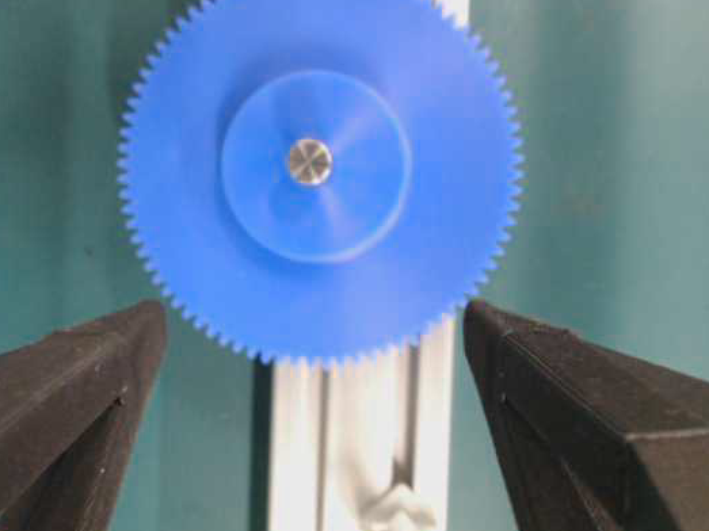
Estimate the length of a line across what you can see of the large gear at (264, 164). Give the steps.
Real size ≈ 12.4 cm
Opposite edges: (124, 155), (515, 181)
Size in pixels = √((515 − 124)² + (181 − 155)²) = 392 px
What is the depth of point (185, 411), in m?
0.328
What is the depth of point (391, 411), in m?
0.299
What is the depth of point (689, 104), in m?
0.314
